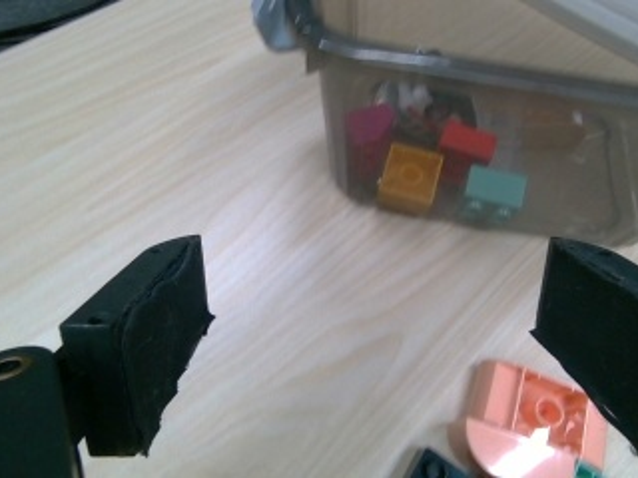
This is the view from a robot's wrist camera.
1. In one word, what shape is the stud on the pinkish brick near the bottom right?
Round
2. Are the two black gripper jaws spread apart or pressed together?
Spread apart
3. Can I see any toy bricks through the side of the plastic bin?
Yes, several colourful bricks are visible through its side.
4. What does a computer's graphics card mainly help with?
Drawing images on screen
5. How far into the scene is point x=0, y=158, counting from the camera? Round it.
30 centimeters.
